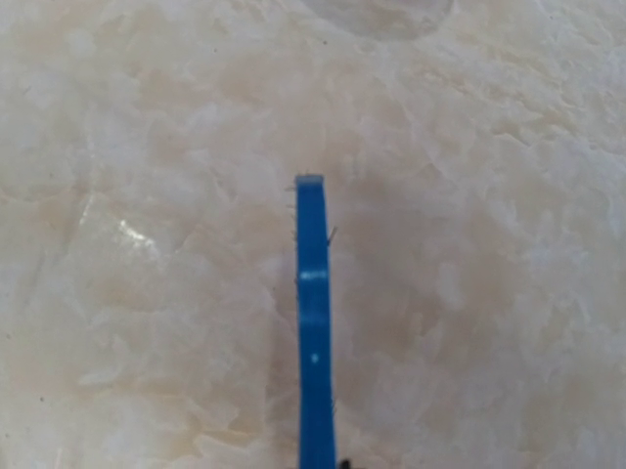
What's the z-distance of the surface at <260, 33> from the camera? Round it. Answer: 26 centimeters
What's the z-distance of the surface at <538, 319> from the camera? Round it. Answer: 26 centimeters
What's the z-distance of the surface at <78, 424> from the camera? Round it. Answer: 19 centimeters
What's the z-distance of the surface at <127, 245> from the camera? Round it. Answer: 22 centimeters
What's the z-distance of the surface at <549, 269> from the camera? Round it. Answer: 27 centimeters
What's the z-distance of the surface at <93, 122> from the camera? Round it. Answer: 23 centimeters
